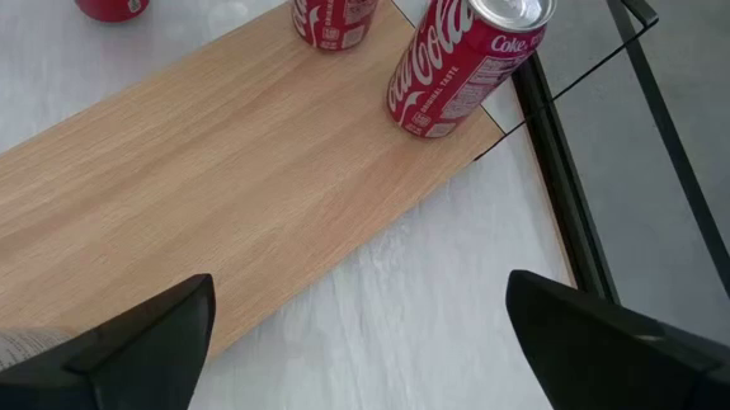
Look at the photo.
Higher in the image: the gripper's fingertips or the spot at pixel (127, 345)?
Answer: the gripper's fingertips
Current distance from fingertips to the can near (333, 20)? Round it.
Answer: approx. 10 in
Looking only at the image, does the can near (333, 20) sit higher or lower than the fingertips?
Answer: higher
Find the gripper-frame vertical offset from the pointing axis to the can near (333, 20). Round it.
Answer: up 4 in
